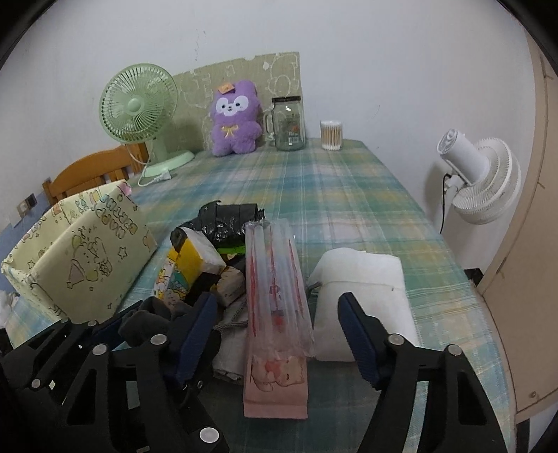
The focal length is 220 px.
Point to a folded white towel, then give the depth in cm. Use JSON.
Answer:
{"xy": [360, 283], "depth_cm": 14.0}

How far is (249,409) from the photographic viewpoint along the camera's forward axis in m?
0.086

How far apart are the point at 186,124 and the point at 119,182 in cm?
51.7

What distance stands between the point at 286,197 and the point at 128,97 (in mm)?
463

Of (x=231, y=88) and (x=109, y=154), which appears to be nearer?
(x=231, y=88)

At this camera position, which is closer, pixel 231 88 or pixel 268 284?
pixel 268 284

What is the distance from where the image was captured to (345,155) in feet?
1.512

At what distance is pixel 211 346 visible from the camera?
0.102 meters

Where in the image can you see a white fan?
(480,181)

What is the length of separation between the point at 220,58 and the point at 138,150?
41.2 centimetres

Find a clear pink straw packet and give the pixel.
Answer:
(275, 287)

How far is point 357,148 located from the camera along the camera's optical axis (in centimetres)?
51.2

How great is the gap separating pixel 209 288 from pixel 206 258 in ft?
0.087

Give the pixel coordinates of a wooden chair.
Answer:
(92, 174)

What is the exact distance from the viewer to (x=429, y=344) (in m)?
0.115

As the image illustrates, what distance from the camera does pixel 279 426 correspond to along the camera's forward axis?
8.7 cm

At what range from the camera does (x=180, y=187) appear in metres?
0.406

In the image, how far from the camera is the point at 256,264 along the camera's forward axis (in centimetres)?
14.2

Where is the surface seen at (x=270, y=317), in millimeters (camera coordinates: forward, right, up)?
(120, -5, -53)

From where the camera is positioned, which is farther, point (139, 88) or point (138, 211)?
point (139, 88)

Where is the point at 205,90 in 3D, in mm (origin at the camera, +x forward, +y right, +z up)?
(539, -220, 415)
